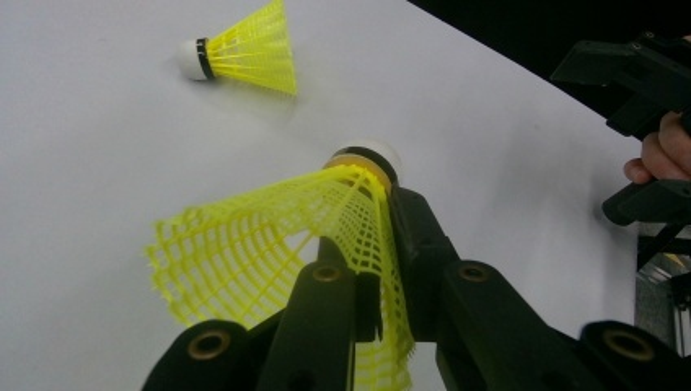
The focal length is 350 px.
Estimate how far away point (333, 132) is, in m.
0.263
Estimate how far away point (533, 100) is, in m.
0.350
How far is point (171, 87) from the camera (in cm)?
24.7
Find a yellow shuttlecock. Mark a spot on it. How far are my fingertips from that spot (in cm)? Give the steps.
Where the fingertips would meet: at (376, 219), depth ≈ 11.4 cm
Yellow shuttlecock: at (248, 54), depth ≈ 23.8 cm
Ahead = object depth − fingertip depth = 23.8 − 11.4 = 12.4 cm
Right of the fingertips ≈ -7.6 cm
Down from the fingertips ≈ -10.3 cm
Distance = √(ahead² + right² + down²) = √(12.4² + (-7.6)² + (-10.3)²) = 17.8 cm
